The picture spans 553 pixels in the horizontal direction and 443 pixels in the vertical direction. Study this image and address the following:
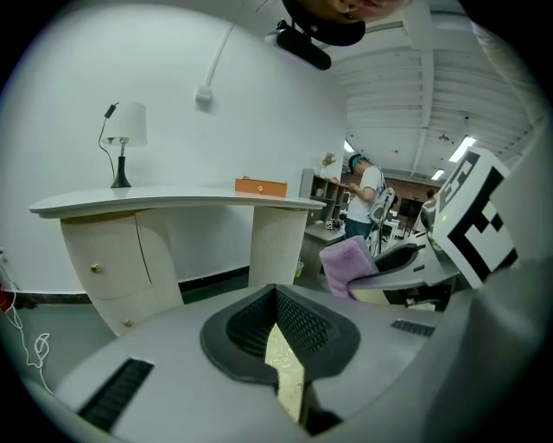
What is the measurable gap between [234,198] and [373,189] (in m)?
1.246

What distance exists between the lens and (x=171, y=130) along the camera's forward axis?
0.535m

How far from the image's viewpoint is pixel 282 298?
9.4cm

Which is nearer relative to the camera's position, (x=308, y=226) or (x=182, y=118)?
(x=182, y=118)

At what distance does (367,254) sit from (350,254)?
2.6 cm

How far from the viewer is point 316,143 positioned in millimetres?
1319

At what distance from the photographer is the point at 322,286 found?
1126 mm

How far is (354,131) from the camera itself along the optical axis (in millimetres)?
2536

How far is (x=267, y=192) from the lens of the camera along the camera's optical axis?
57.7cm

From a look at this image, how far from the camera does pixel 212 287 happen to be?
3.000 feet

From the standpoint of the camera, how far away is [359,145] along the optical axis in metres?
3.151

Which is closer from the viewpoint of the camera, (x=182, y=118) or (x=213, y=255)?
(x=182, y=118)

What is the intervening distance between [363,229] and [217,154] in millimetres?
1456

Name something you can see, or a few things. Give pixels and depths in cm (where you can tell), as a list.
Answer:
- curved white worktop (172, 203): 25.6 cm
- small lamp (122, 143)
- orange box (260, 187): 57.0 cm

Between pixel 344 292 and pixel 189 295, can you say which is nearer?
pixel 344 292

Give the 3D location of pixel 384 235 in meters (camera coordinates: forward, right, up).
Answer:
(3.315, 3.359, -0.455)

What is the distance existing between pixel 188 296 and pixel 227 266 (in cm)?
37.5

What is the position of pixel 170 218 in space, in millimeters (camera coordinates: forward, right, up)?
(661, -617, 15)
